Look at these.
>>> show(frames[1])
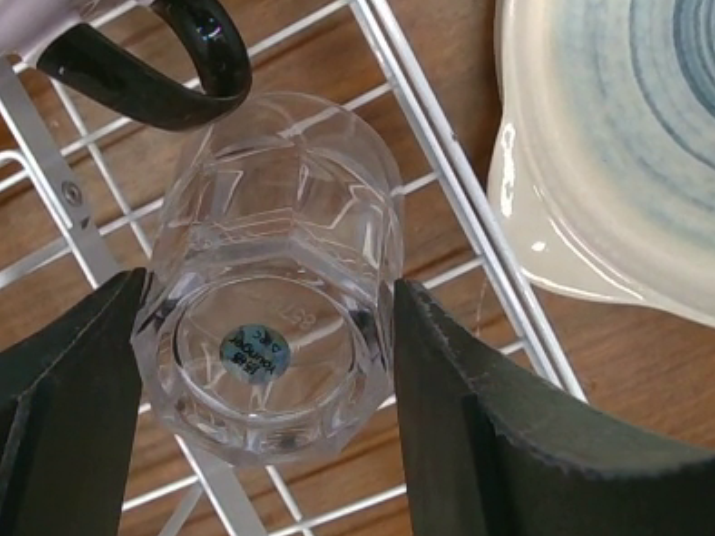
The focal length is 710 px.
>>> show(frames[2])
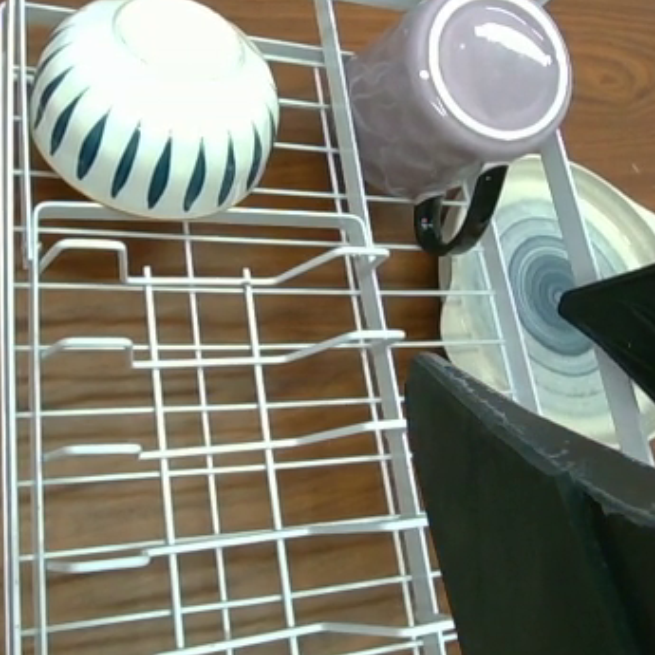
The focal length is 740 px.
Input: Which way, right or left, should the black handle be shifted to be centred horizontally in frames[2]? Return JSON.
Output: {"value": "left"}
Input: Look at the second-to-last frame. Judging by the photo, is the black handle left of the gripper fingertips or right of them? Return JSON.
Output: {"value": "left"}
